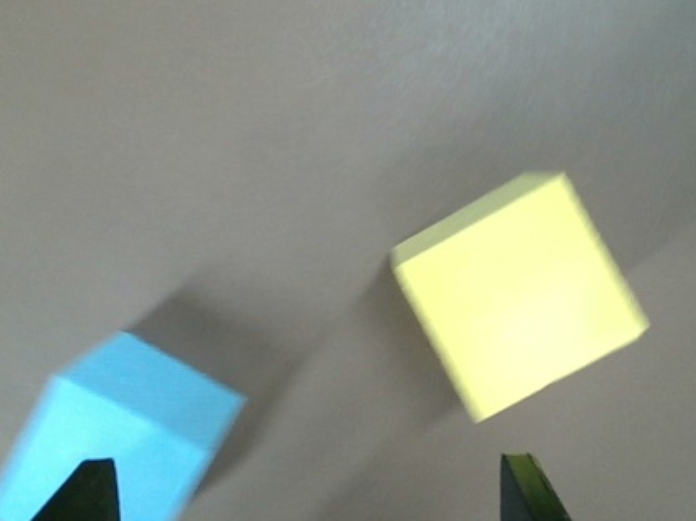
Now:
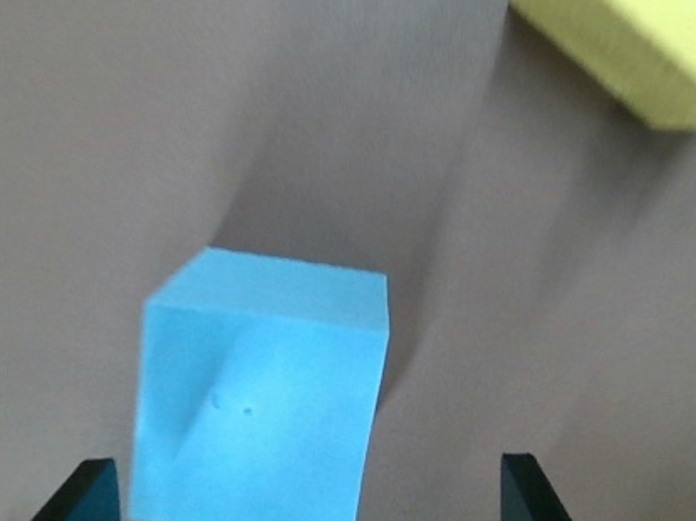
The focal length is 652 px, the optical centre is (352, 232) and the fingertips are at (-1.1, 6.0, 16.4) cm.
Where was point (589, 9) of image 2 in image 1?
[409, 301]
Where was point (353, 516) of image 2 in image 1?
out of view
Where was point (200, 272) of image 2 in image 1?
[108, 356]
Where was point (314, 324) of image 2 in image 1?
[163, 428]
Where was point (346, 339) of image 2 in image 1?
[182, 447]
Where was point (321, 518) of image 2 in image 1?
out of view
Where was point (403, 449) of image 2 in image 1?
out of view
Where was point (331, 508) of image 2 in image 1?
out of view
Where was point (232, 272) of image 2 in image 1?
[132, 363]
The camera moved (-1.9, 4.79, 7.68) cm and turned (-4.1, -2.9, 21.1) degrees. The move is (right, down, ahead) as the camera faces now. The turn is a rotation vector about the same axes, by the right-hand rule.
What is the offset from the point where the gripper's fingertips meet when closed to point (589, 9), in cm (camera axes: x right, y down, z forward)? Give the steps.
In image 1: (409, 301)
Lens distortion: small
With the camera's turn undone = (409, 301) rotated by (4.1, 2.9, -21.1) degrees = (454, 224)
Parallax in y = 224 - 9 = 215 px
Pixels from centre = 224 - 232 = -8 px
Depth = (focal length * move down - pixels from centre * move ahead) / parallax = (652 * 4.79 - (-8) * 7.68) / 215 = (3123.08 - (-61.44)) / 215 = 3184.52 / 215 = 14.8 cm
Right of the camera = (x - centre x) * depth / focal length = (589 - 352) * 14.8 / 652 = 5.4 cm
Down from the camera = (y - centre y) * depth / focal length = (9 - 232) * 14.8 / 652 = -5.1 cm
From the fingertips = (right, down, depth) - fingertips = (5.4, -5.1, 14.8) - (-1.1, 6.0, 16.4) = (6.5, -11.1, -1.6) cm
Between the fingers? no
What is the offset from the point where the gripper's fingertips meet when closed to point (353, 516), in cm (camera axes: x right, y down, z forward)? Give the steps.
In image 1: out of view, so can't triangulate
Estimated depth ≈ 16.4 cm
Right of the camera = (x - centre x) * depth / focal length = (353 - 352) * 16.4 / 652 = 0.0 cm
Down from the camera = (y - centre y) * depth / focal length = (516 - 232) * 16.4 / 652 = 7.1 cm
From the fingertips = (right, down, depth) - fingertips = (0.0, 7.1, 16.4) - (-1.1, 6.0, 16.4) = (1.1, 1.1, 0.0) cm
Between the fingers? maybe
